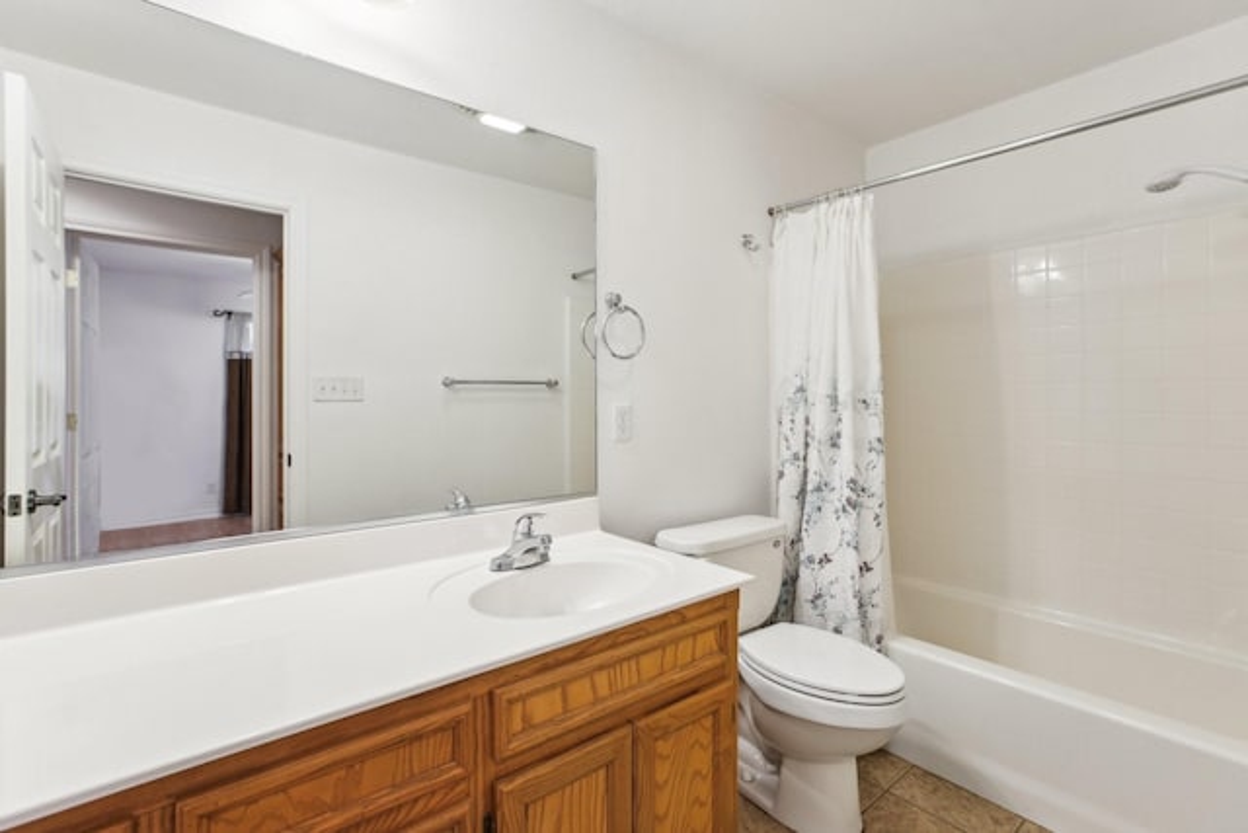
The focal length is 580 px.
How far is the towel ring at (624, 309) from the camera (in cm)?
175.9
